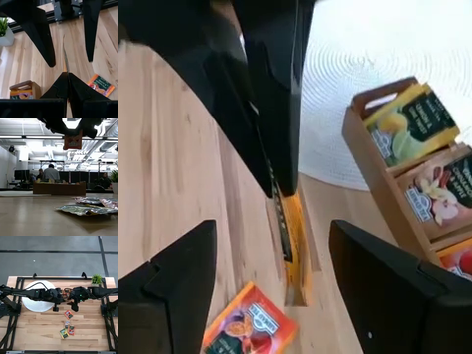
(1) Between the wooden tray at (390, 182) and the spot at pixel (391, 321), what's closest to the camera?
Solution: the spot at pixel (391, 321)
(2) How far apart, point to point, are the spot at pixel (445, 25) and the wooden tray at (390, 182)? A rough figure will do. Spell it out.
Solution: two hundred seventy-eight millimetres
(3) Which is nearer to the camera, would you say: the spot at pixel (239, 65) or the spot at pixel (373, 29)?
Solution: the spot at pixel (239, 65)
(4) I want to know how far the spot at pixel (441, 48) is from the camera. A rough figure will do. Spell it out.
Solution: four hundred forty-one millimetres
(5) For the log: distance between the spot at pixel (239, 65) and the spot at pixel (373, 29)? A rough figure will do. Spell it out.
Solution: four hundred six millimetres
